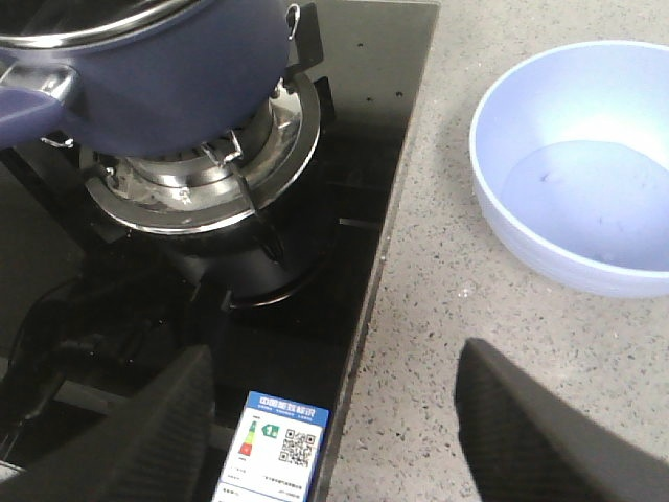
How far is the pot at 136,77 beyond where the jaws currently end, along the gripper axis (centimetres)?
16.0 cm
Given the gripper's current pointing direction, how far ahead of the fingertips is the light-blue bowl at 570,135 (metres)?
0.230 m
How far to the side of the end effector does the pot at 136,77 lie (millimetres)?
95 mm to the left
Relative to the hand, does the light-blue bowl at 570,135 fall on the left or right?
right
